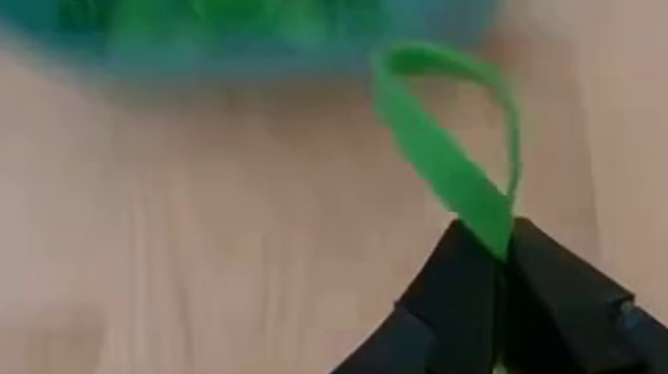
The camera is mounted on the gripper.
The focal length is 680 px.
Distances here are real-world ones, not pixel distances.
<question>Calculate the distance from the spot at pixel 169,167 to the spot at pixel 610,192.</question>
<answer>From the spot at pixel 169,167 to the spot at pixel 610,192 it is 0.13 m.</answer>
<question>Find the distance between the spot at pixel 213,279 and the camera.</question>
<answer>In camera coordinates, the spot at pixel 213,279 has a depth of 0.20 m.</answer>
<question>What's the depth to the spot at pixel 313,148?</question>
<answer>In camera coordinates, the spot at pixel 313,148 has a depth of 0.20 m.</answer>
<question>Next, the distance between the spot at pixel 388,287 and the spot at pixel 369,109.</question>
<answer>distance from the spot at pixel 388,287 to the spot at pixel 369,109 is roughly 0.05 m</answer>
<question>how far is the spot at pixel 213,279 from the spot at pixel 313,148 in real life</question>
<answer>The straight-line distance between the spot at pixel 313,148 and the spot at pixel 213,279 is 0.05 m.</answer>
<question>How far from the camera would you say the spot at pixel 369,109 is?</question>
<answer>The spot at pixel 369,109 has a depth from the camera of 0.20 m.</answer>
